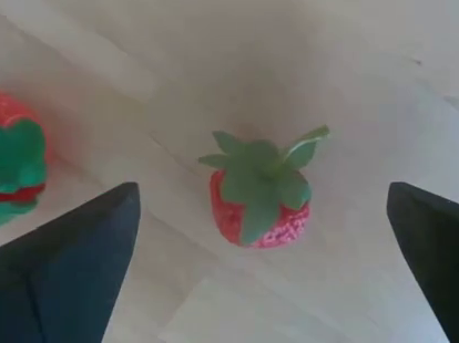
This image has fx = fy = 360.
Please state the horizontal and vertical adjustment that aligns the gripper's axis with the strawberry seen at (261, 188). Go 4 mm to the left and 8 mm up.
